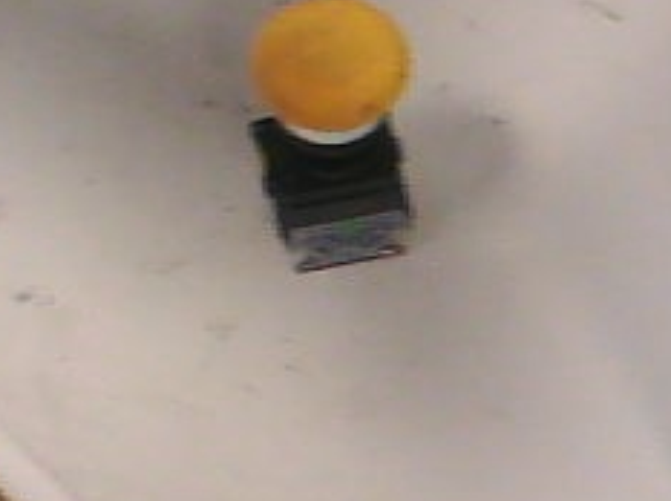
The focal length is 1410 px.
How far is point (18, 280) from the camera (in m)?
0.419
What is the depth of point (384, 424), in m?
0.390
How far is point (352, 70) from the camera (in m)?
0.335
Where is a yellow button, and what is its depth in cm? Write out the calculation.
Location: (332, 59)
Opposite edges: (251, 64), (407, 64)
Size in pixels = 407 − 251 = 156 px
Real size ≈ 3.7 cm
Depth = focal length × real size / size in pixels = 1410 × 3.7 / 156 = 33.4 cm
